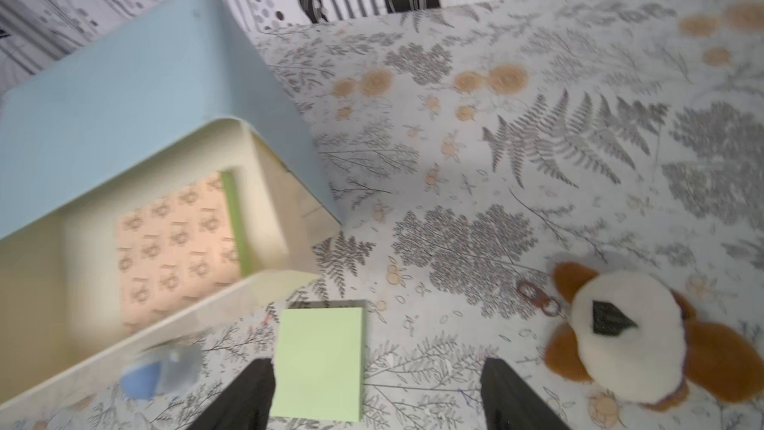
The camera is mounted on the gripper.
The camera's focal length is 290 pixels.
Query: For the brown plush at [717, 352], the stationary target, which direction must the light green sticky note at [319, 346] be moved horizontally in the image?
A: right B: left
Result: A
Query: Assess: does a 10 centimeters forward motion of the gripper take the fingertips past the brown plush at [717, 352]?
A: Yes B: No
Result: A
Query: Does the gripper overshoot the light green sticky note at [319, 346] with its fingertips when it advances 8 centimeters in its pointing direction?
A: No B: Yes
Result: A
